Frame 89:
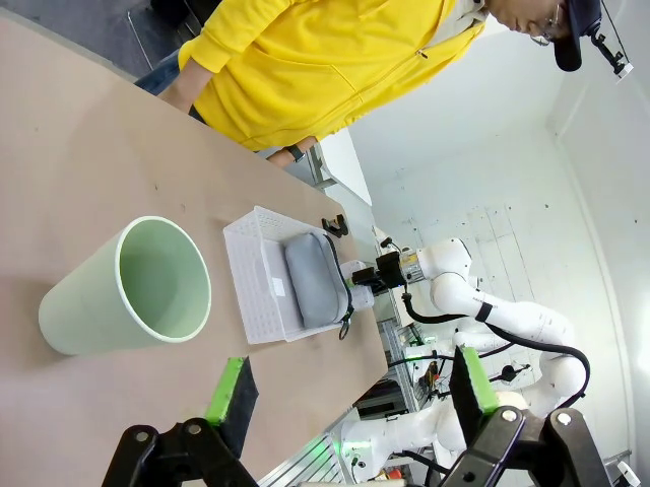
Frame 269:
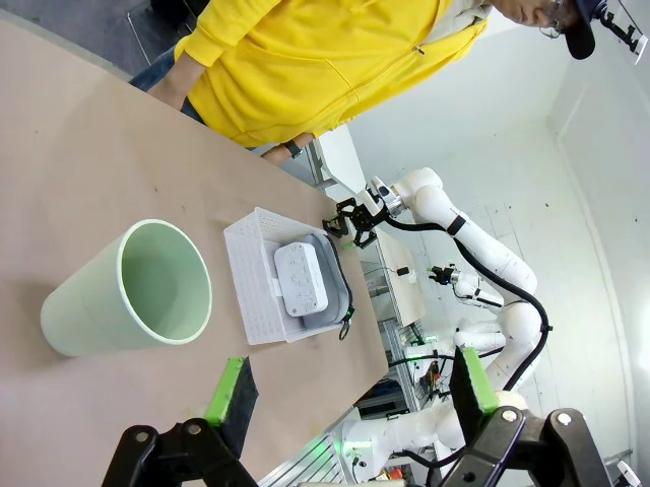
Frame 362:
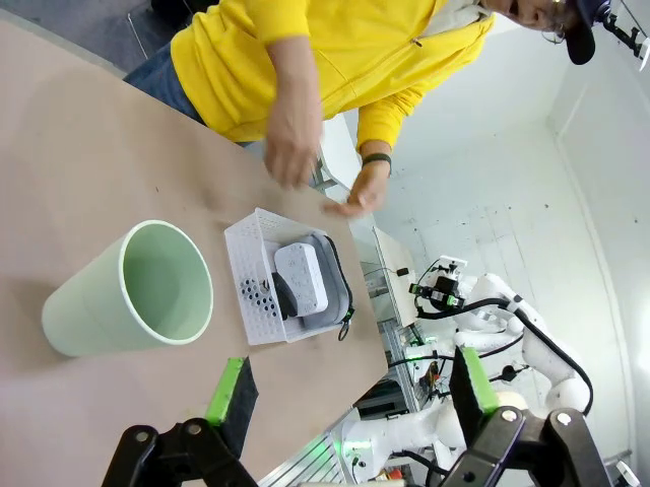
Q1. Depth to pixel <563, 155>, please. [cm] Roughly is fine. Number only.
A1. 311

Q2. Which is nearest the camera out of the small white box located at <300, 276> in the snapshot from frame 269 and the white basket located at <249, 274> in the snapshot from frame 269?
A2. white basket

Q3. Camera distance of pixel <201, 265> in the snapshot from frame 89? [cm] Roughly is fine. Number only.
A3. 27

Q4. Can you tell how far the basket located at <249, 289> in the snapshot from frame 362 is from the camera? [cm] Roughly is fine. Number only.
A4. 55

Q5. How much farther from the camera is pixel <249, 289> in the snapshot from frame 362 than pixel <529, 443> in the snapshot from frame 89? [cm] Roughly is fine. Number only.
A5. 47

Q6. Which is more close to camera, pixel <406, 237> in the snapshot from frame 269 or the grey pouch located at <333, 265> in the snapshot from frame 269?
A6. grey pouch located at <333, 265> in the snapshot from frame 269

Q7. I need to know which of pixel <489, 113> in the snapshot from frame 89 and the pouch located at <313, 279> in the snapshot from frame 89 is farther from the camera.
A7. pixel <489, 113> in the snapshot from frame 89

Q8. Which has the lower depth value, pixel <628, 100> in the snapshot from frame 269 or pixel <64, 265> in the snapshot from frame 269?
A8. pixel <64, 265> in the snapshot from frame 269

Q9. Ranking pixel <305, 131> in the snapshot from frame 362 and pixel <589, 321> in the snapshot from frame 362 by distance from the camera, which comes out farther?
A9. pixel <589, 321> in the snapshot from frame 362

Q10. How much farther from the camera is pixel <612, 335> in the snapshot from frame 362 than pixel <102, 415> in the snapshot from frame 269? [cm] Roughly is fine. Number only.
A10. 244

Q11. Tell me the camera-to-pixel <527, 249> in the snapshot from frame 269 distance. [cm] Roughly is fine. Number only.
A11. 320

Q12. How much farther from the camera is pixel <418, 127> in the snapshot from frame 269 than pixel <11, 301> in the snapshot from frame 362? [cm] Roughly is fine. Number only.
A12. 277

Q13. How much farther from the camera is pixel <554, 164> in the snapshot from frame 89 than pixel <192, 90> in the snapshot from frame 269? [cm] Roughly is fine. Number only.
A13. 247

